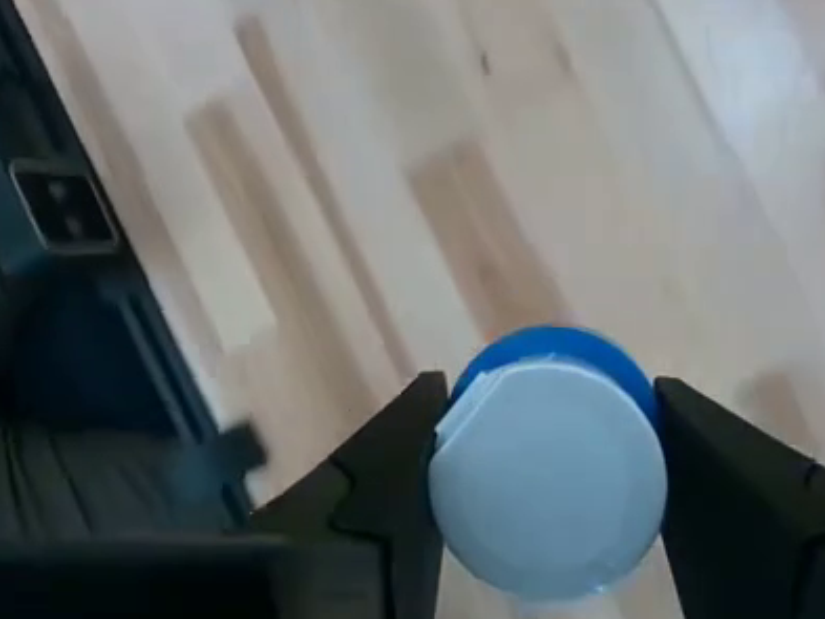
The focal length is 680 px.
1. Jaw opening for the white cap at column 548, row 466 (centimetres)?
2.6 cm.
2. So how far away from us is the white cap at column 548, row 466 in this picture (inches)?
3.0 in.
